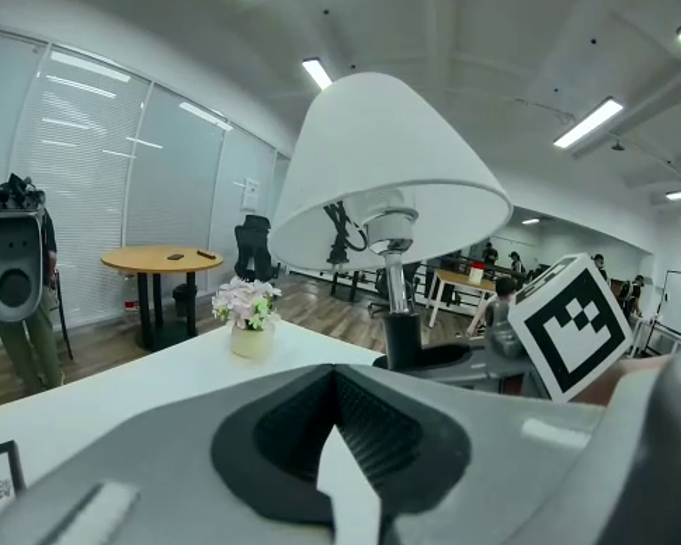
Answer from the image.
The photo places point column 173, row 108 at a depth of 1.4 metres.
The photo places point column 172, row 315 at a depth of 1.8 metres.
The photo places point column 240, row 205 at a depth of 2.7 metres.
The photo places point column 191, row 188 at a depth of 2.0 metres.
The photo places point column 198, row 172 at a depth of 2.0 metres.
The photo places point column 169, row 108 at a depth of 1.4 metres.
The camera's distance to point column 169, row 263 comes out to 1.2 metres.
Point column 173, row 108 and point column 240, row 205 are 1.5 metres apart.
